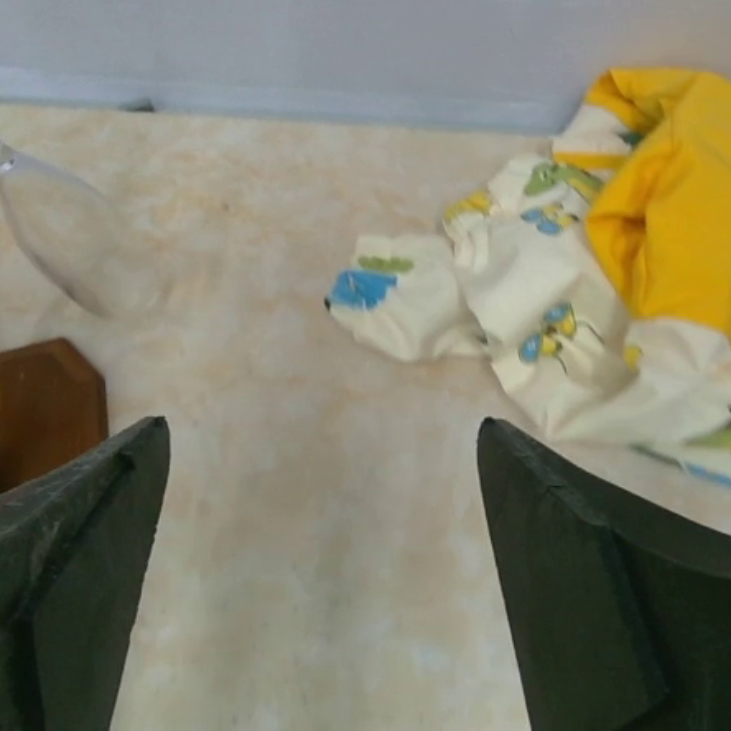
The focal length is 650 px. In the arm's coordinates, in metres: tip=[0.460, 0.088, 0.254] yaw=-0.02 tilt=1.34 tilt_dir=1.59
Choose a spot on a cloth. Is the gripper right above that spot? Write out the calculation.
Cloth: pixel (654, 277)
Where the gripper would land: (385, 565)
Error right in the image ≈ 0.137 m
Error up in the image ≈ 0.116 m
Image right, in the arm's axes = (cos(yaw), sin(yaw)) = (cos(-0.02), sin(-0.02)) = (1.000, -0.020)
Image up, in the arm's axes = (-sin(yaw), cos(yaw)) = (0.020, 1.000)
Move = error right · image right + error up · image up = 0.137 · (1.000, -0.020) + 0.116 · (0.020, 1.000) = (0.139, 0.113) m
Target = tip + move = (0.460, 0.088) + (0.139, 0.113) = (0.599, 0.201) m
Length of the move = √(0.139² + 0.113²) = 0.179 m
Lined up (within 0.02 m)? 0.179 ≥ 0.02, so no
